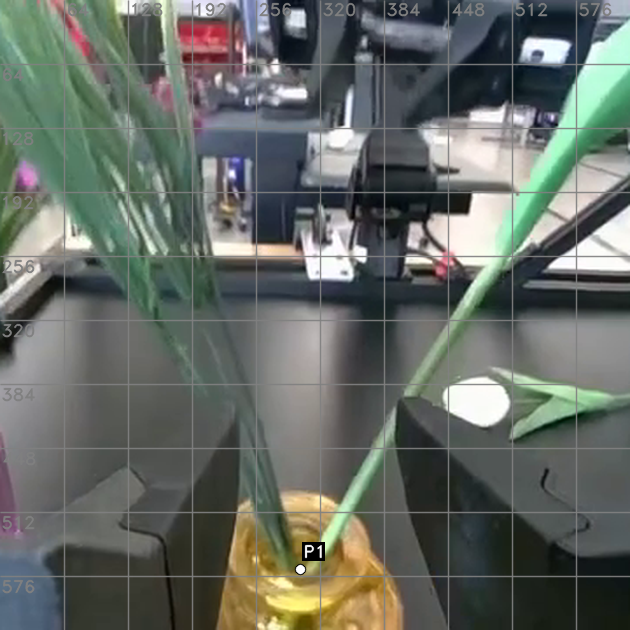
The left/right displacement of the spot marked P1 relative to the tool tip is 0.1 centimetres to the left.
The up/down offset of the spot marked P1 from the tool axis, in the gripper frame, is 7.3 centimetres down.
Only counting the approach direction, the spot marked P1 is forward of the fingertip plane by 3.7 centimetres.
